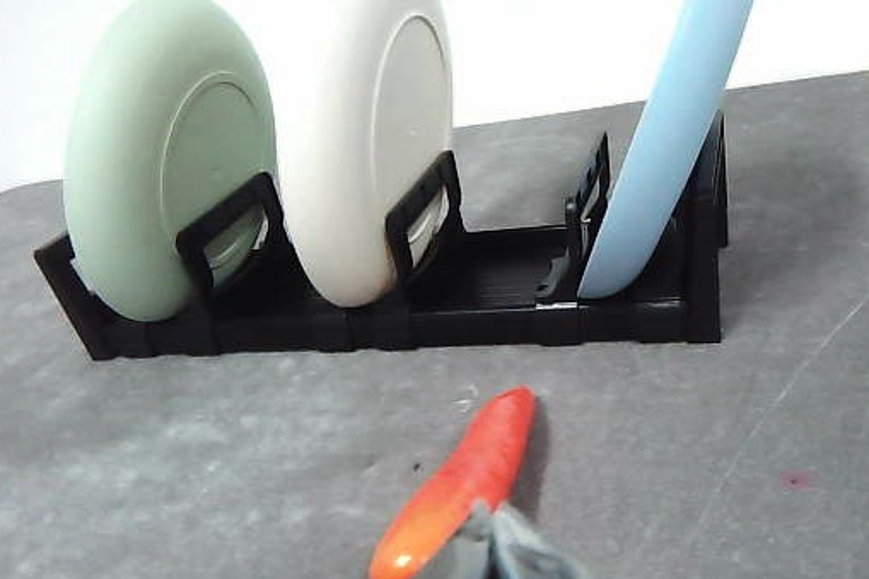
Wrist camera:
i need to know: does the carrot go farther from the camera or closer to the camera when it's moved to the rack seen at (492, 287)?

farther

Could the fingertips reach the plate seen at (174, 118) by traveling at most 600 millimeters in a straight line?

yes

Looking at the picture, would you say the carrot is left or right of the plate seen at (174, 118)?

right

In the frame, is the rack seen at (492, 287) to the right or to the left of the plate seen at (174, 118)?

right

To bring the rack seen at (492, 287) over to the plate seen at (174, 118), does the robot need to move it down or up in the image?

up

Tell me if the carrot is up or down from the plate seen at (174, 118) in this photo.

down

